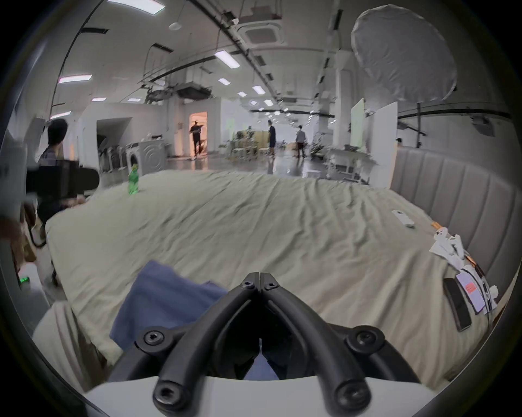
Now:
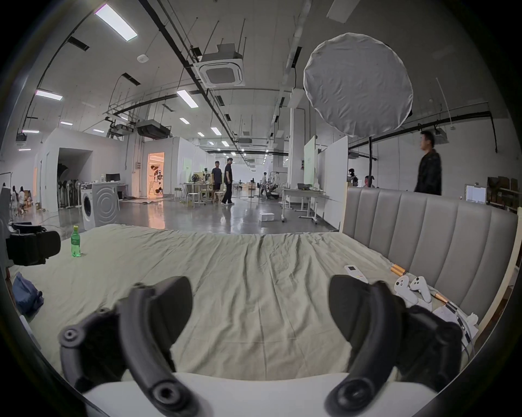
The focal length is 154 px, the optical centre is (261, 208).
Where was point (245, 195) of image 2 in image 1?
[289, 155]
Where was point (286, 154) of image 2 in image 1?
[332, 116]
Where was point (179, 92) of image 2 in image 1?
[217, 54]
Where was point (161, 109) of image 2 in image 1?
[198, 71]
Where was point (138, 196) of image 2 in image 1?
[182, 154]
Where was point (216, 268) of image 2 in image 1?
[280, 194]
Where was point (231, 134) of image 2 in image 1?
[274, 93]
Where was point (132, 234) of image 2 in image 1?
[190, 175]
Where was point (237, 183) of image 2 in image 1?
[280, 143]
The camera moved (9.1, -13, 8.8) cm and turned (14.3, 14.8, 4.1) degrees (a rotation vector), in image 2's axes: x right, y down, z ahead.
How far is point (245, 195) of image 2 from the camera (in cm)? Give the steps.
Match in image 1: (289, 155)
Lens distortion: small
Without the rotation = (289, 155) rotated by (-14.3, -14.8, -4.1) degrees = (246, 195)
Shift in x = 246 - 245 = 1 px, too small to triangulate
Estimated depth ≈ 723.2 cm
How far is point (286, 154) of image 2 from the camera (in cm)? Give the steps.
Match in image 1: (332, 116)
Lens distortion: too large to triangulate
Estimated depth ≈ 728.2 cm
